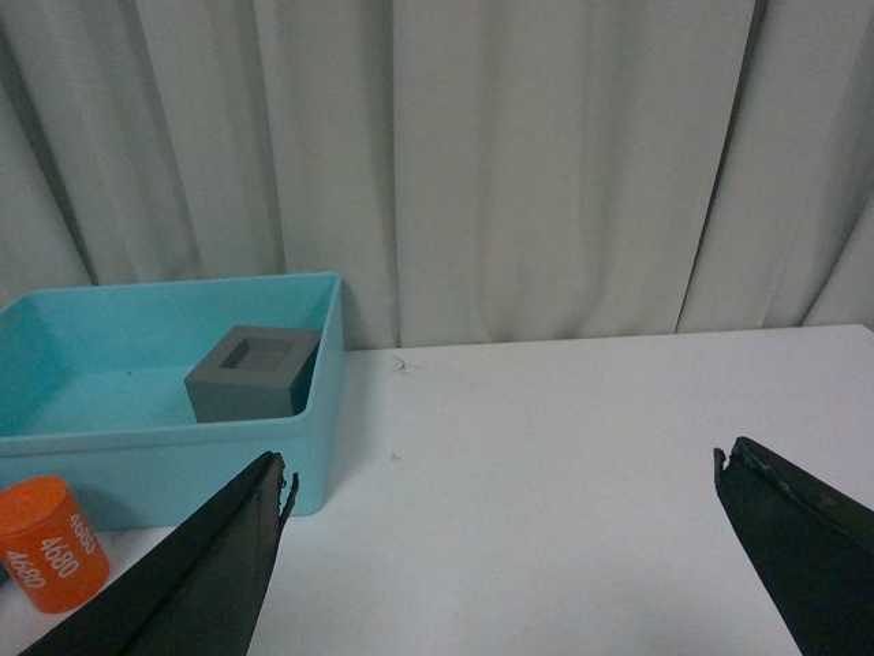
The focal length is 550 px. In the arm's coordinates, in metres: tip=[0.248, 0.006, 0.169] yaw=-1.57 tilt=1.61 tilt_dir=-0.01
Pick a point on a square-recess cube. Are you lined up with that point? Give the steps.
Square-recess cube: pixel (253, 376)
Where the gripper would land if it went straight down: below the image
Error right in the image ≈ -0.162 m
Error up in the image ≈ 0.295 m
Image right, in the arm's axes = (cos(yaw), sin(yaw)) = (cos(-1.57), sin(-1.57)) = (0.001, -1.000)
Image up, in the arm's axes = (-sin(yaw), cos(yaw)) = (1.000, 0.001)
Move = error right × image right + error up × image up = -0.162 × (0.001, -1.000) + 0.295 × (1.000, 0.001) = (0.295, 0.162) m
Goal = tip + move = (0.248, 0.006) + (0.295, 0.162) = (0.543, 0.168) m
Length of the move = √(0.295² + 0.162²) = 0.337 m
Lined up (within 0.02 m)? 0.337 ≥ 0.02, so no
